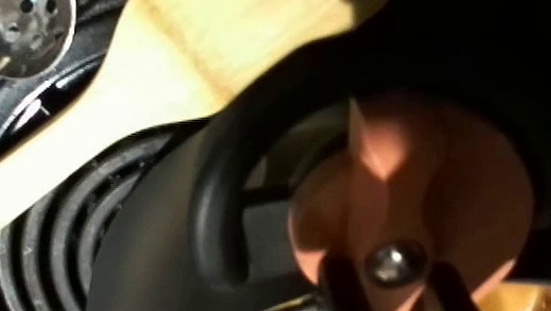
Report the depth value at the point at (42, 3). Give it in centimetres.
27.4 cm
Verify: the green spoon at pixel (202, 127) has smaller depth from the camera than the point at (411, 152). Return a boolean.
green spoon not found
